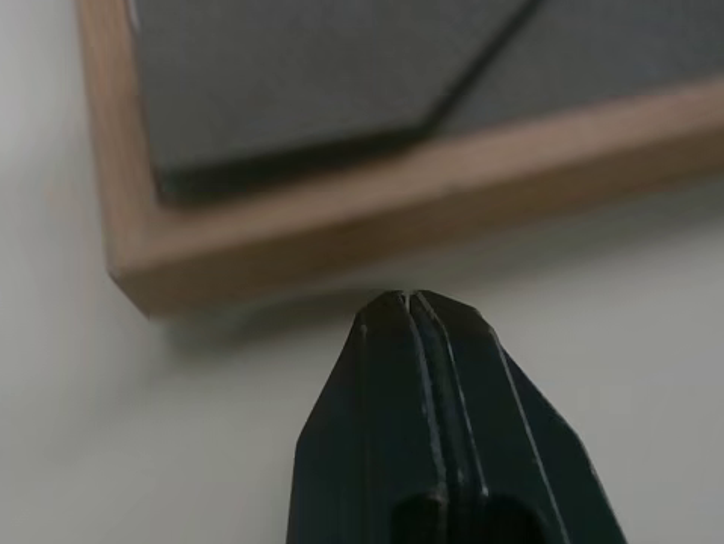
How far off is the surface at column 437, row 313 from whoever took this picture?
About 7.8 cm.
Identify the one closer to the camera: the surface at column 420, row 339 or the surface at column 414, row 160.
It's the surface at column 420, row 339.
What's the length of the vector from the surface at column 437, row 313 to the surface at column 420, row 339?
Roughly 0.6 cm in a straight line.
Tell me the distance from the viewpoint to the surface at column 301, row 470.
Estimated at 6.2 cm.
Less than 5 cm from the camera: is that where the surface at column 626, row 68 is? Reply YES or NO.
NO
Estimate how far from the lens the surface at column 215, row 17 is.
Around 10.0 cm.
